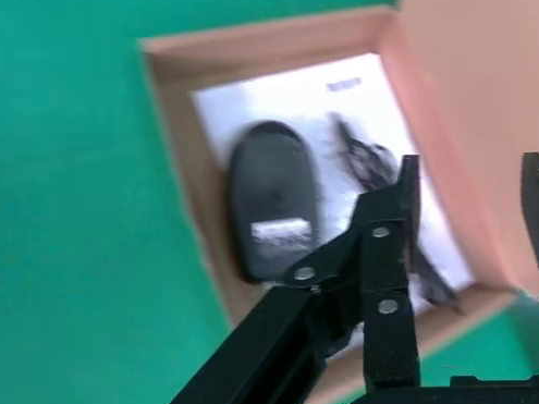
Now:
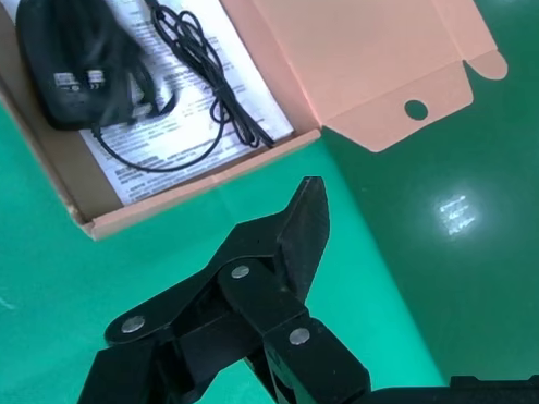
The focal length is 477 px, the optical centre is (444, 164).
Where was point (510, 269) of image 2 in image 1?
out of view
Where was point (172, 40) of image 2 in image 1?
[361, 176]
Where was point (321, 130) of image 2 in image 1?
[518, 295]
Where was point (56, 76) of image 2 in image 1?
[253, 226]
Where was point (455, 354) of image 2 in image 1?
out of view
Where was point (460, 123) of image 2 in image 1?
out of view
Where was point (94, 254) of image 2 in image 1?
out of view
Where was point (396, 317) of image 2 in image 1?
out of view
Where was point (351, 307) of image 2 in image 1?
out of view
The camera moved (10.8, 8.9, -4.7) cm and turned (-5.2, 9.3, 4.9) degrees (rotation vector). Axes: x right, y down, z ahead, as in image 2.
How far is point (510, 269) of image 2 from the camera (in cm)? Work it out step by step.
In image 1: out of view, so can't triangulate
Depth ≈ 57.9 cm
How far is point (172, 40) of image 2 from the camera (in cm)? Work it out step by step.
In image 1: (361, 176)
Lens distortion: small
With the camera's turn undone = (361, 176) rotated by (5.2, -9.3, -4.9) degrees = (278, 143)
Parallax in x = 278 - 172 = 106 px
Pixels from centre = 278 - 444 = -166 px
Depth = (focal length * move right - pixels from centre * move ahead) / parallax = (477 * 10.8 - (-166) * (-4.7)) / 106 = (5151.6 - 780.2) / 106 = 4371.4 / 106 = 41.2 cm
